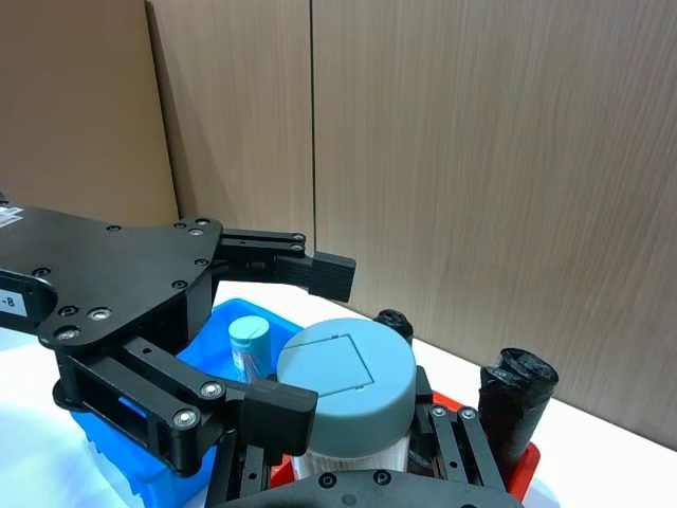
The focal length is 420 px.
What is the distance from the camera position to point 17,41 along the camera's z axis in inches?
25.01

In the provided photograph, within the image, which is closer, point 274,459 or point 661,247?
point 274,459

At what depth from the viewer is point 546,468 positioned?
43.4 cm

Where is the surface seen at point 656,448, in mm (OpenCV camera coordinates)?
(354, 215, 458)

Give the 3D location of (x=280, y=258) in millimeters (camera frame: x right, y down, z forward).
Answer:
(-25, 2, 184)

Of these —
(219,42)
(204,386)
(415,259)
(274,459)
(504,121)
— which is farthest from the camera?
(219,42)

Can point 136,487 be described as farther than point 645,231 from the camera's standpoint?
No

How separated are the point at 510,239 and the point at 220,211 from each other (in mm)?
574

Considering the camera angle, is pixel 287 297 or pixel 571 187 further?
pixel 287 297

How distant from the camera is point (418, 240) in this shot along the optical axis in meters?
0.578

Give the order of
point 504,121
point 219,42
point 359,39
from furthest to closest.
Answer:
point 219,42 > point 359,39 > point 504,121

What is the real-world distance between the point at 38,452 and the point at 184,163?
59.1 centimetres

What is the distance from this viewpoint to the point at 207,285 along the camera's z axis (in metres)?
0.152

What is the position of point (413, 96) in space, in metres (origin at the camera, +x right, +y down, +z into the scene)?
(0.094, -0.195, 0.513)

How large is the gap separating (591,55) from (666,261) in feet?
0.696

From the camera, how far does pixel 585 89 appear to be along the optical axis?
0.399m

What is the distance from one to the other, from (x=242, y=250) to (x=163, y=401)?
3.41 inches

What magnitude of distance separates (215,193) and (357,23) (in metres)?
0.449

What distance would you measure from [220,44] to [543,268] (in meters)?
0.605

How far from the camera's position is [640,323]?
43.6 centimetres

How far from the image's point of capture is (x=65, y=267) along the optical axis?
0.439ft

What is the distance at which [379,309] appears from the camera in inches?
26.26

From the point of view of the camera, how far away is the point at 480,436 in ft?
0.431
